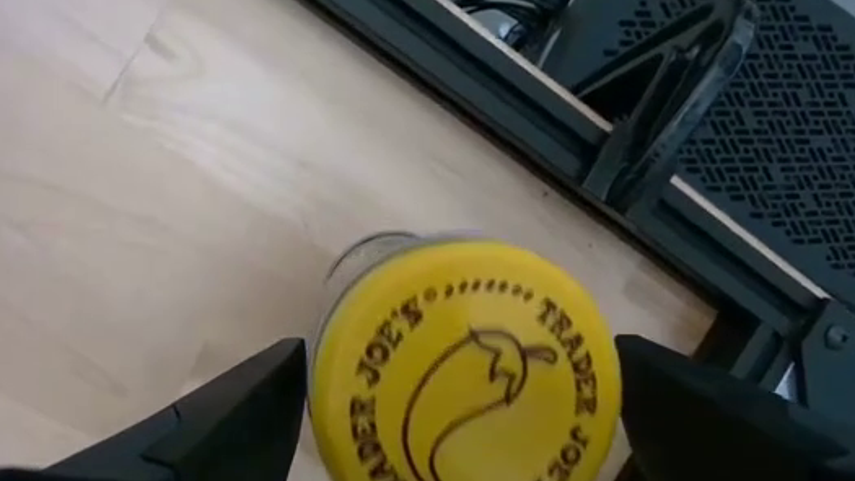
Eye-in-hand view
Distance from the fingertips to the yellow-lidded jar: 3.0 cm.
